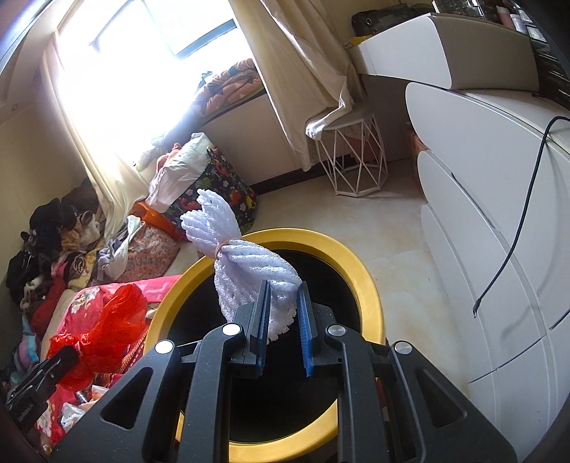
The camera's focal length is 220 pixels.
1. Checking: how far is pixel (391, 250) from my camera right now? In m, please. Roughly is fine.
0.77 m
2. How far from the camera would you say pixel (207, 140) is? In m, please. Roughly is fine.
1.11 m
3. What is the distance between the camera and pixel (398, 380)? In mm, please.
54 mm
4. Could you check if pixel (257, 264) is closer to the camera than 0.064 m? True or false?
false
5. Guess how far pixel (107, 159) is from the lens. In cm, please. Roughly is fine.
125 cm
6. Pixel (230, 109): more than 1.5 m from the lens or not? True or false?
false
